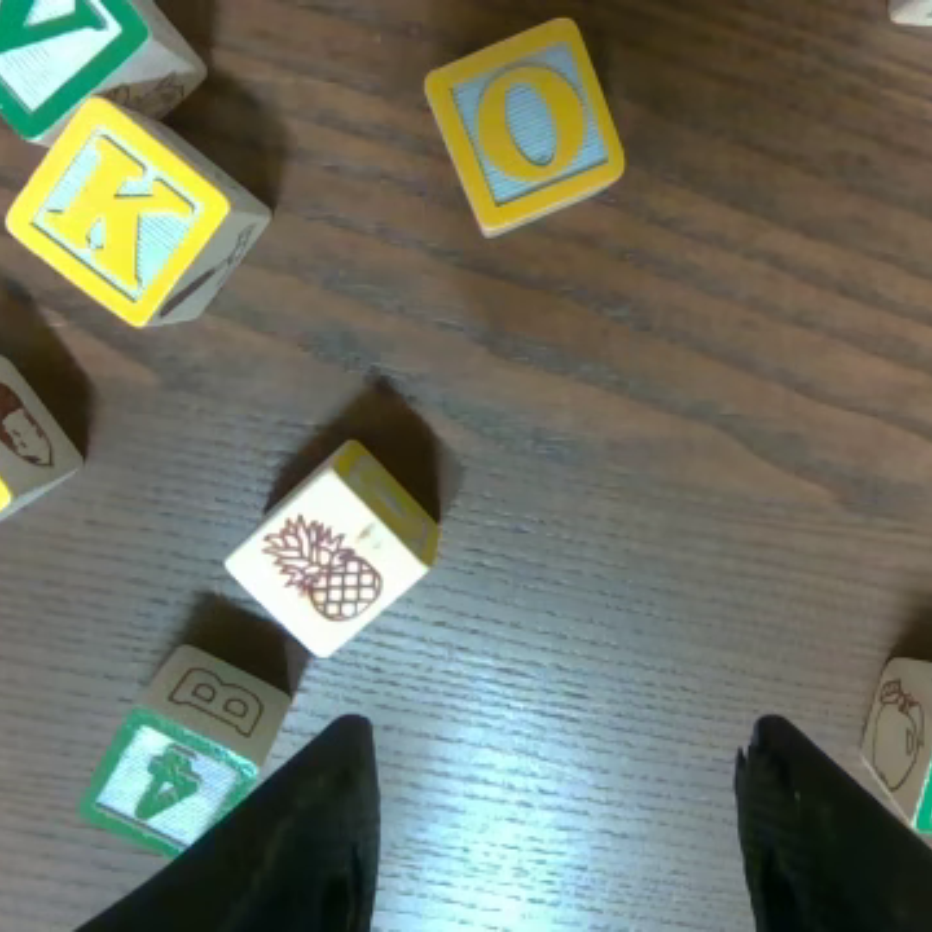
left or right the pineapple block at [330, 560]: left
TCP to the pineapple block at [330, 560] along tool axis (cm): 7.1
